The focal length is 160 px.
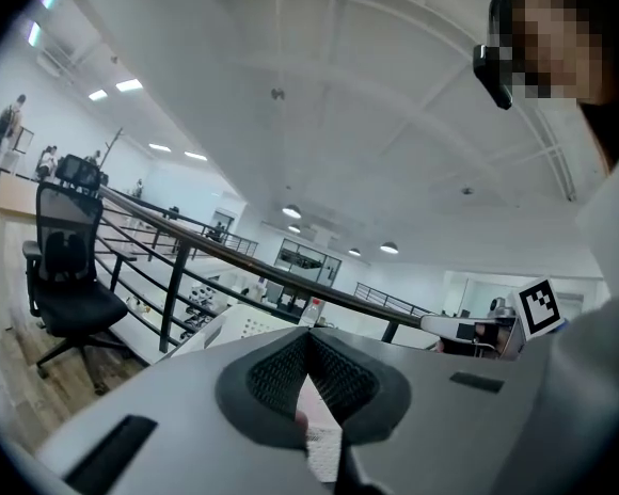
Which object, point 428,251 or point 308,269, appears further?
point 308,269

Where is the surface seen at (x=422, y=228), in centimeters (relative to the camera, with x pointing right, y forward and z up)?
(362.9, 461.5, 60.6)

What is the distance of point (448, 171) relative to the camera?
7.980ft

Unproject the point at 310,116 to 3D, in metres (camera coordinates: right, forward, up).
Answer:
(0.020, 2.654, 2.552)

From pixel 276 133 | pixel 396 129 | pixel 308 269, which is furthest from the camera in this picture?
pixel 308 269

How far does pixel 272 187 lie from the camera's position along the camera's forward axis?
18.141 feet

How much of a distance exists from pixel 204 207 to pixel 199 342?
19.800ft

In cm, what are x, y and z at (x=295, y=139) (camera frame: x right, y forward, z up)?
(-33.4, 342.6, 258.4)

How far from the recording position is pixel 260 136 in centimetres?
325.6

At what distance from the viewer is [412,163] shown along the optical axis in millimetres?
2777

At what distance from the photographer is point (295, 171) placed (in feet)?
15.057

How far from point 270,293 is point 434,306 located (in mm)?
7199

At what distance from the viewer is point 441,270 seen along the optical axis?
4017 millimetres

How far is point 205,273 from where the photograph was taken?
3.664 meters

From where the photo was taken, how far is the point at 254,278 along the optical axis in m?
8.141

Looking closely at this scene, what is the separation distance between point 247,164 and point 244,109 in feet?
4.686

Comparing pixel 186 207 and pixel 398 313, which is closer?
pixel 398 313

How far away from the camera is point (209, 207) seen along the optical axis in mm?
4931

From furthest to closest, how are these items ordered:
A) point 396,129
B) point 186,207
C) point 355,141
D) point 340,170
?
point 186,207, point 340,170, point 355,141, point 396,129

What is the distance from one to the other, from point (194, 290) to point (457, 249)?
7177 mm

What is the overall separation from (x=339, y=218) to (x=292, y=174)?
2477mm

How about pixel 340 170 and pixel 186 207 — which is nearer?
pixel 340 170

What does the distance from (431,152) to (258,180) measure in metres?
4.496
